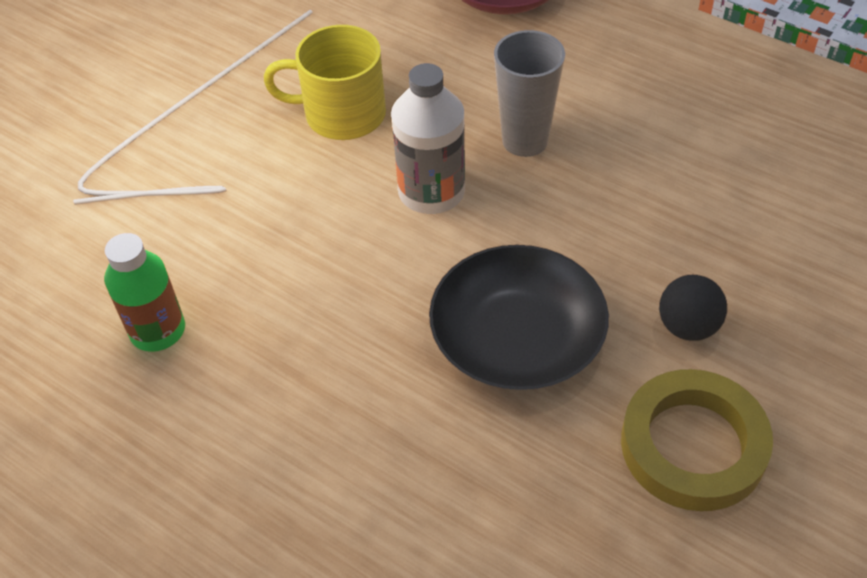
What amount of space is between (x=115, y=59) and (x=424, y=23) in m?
0.343

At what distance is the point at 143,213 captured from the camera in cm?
103.2

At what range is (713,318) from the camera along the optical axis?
88.3 cm

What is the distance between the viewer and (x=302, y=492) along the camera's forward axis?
845mm

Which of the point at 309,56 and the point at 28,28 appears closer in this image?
the point at 309,56

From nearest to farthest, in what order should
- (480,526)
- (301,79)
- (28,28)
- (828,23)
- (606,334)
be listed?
(480,526) < (606,334) < (301,79) < (828,23) < (28,28)

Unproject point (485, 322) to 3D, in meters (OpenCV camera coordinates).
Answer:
(0.046, 0.030, 0.935)

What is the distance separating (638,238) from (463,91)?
26.1cm

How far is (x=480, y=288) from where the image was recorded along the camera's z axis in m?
0.951

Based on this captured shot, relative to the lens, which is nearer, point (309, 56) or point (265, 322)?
point (265, 322)

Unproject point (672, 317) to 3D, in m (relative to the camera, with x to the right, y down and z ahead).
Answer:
(0.200, 0.024, 0.891)

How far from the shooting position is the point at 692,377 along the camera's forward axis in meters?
0.871

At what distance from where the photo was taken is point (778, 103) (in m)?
1.096

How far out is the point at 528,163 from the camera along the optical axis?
1.055 m

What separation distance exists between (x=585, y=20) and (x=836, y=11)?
26.7cm

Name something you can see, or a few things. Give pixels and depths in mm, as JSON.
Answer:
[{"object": "mug", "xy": [336, 97], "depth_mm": 1038}]

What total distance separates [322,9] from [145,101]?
0.231 m

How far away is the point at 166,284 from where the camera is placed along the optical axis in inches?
35.07
